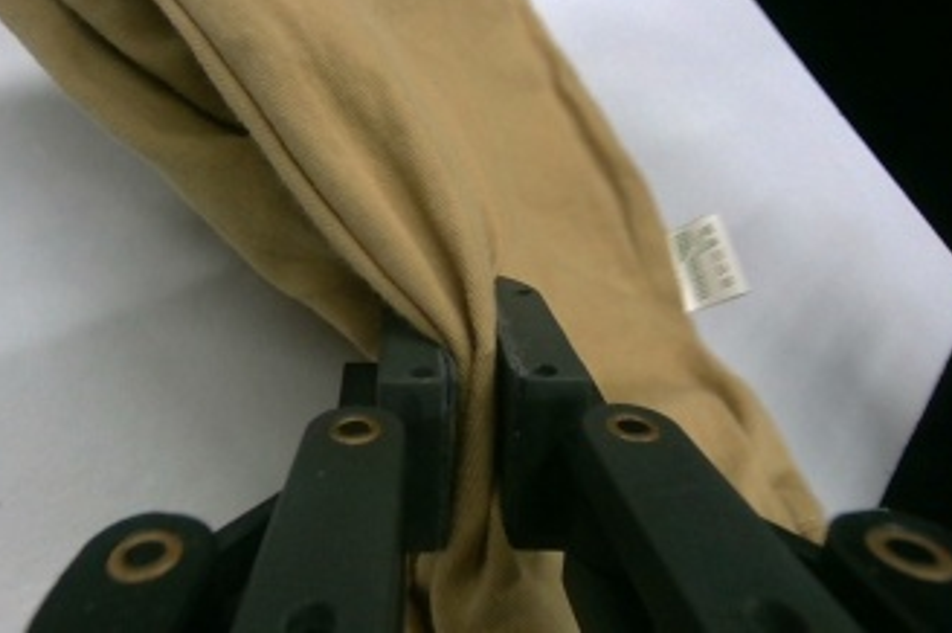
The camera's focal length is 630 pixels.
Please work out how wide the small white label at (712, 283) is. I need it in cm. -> 1.6 cm
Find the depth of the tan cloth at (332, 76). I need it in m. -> 0.085 m
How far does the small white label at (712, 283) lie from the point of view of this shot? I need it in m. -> 0.181 m
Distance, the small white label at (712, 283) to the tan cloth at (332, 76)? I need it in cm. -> 14.1 cm
